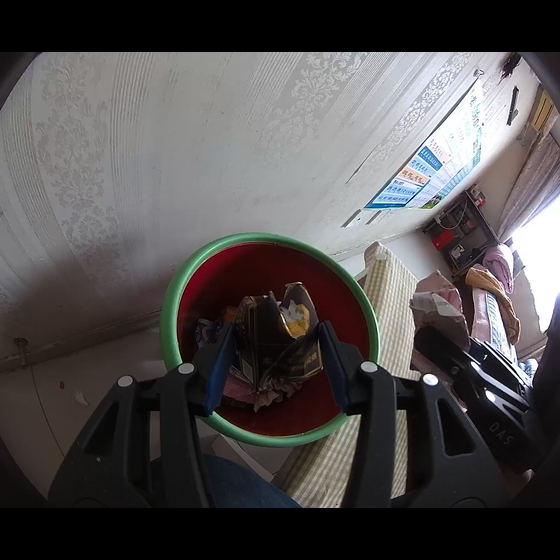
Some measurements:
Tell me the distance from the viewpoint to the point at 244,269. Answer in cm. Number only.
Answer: 30.5
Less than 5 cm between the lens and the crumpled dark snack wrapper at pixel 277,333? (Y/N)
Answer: N
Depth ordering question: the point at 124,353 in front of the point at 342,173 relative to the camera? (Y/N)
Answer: N
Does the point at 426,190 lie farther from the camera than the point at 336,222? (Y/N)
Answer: Y
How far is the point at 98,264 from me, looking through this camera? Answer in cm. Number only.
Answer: 25.1
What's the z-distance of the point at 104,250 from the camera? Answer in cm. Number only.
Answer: 23.8
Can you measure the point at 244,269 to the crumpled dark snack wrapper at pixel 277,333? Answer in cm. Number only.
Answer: 21.9
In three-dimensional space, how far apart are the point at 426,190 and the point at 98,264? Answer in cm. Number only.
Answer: 119.7
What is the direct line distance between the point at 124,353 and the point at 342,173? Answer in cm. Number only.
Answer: 73.0
